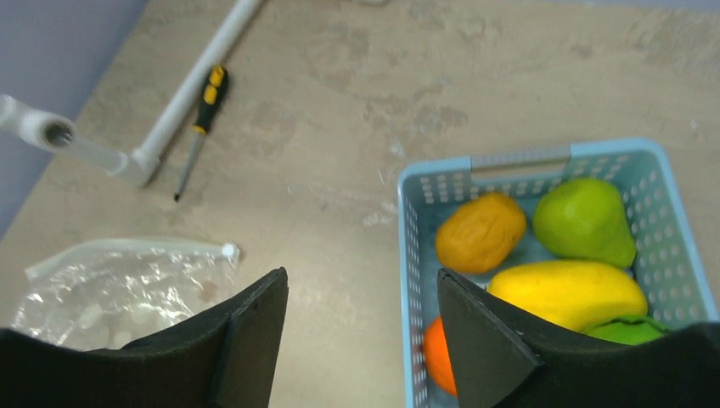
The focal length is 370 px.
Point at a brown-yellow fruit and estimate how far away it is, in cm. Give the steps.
Position in the image: (480, 233)
Endpoints: (456, 211), (504, 258)
Size in pixels = √((504 - 456)² + (258 - 211)²) = 67 px
True size ≈ 5.9 cm
Depth = focal length · true size / size in pixels = 370 · 5.9 / 67 = 32.6 cm
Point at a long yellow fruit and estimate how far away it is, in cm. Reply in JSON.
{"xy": [576, 292], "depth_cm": 29.0}
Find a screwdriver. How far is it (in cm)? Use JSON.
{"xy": [218, 80], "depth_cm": 50.6}
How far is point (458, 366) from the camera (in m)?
0.11
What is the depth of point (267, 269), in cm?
42.4
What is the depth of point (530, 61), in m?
0.43
